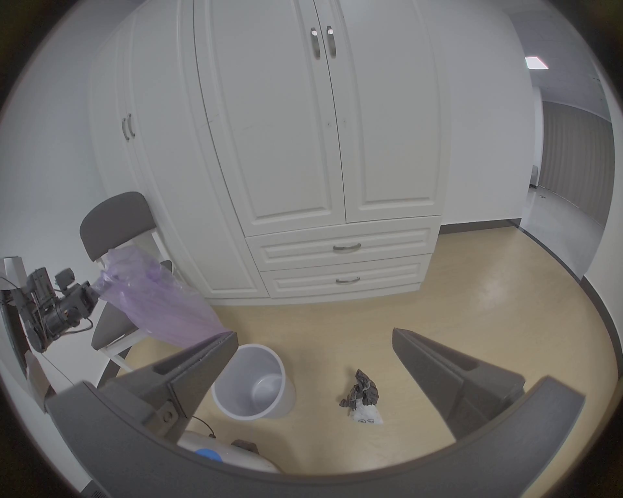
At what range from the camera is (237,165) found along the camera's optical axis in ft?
1.623

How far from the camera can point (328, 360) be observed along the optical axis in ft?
2.018

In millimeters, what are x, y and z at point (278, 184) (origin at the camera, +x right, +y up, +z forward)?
(-110, 217, 533)

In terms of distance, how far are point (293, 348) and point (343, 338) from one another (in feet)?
0.741

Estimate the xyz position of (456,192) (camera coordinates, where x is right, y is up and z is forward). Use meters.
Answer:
(1.097, 0.435, 0.993)

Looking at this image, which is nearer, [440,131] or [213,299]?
[440,131]

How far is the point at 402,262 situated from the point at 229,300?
3.054 ft

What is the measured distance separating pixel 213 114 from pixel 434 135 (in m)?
0.715

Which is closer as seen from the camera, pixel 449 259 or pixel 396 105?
pixel 396 105

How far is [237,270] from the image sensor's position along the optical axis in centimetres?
75.7

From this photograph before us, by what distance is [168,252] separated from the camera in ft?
2.333

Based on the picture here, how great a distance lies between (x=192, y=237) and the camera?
25.88 inches

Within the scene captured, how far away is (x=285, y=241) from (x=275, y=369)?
0.487 metres

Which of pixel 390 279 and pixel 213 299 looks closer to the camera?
pixel 390 279

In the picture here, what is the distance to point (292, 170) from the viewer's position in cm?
50.8

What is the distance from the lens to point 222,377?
1.337 feet

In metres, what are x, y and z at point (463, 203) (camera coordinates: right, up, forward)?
(1.214, 0.367, 1.039)

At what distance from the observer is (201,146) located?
45.1 centimetres

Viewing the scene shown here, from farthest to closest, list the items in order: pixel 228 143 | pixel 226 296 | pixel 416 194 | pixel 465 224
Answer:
pixel 465 224 > pixel 226 296 > pixel 416 194 > pixel 228 143

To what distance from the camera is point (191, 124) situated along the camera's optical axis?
1.330 feet

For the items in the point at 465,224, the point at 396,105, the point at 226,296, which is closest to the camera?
the point at 396,105

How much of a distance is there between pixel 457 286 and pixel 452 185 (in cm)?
74.3

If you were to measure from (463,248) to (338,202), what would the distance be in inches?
45.72
